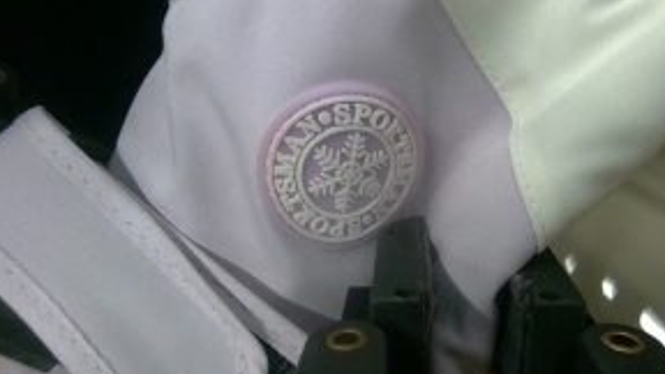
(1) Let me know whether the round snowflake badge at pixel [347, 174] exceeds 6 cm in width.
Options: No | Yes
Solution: No
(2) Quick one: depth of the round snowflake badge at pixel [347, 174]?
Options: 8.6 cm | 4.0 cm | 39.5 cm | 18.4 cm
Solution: 8.6 cm
